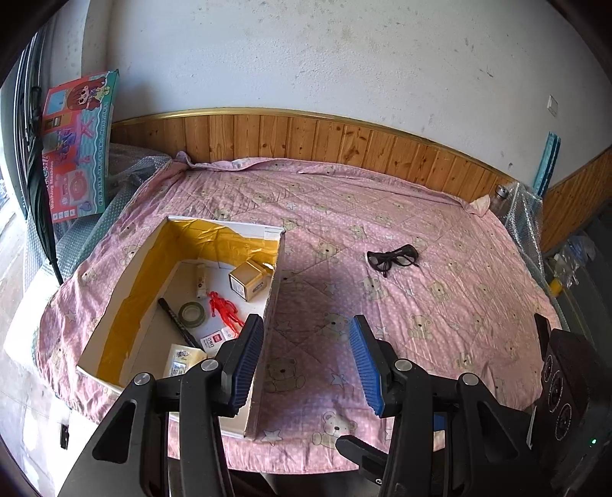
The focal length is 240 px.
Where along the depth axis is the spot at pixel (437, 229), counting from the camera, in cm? Approx. 67.9 cm.
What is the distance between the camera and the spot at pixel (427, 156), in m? Approx. 0.738 m.
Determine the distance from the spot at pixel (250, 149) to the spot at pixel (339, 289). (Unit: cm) Approx. 57.6 cm.
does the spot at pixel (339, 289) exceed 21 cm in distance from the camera Yes.
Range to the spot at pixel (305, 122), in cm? Approx. 67.5 cm.
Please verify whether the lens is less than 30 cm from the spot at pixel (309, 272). No.
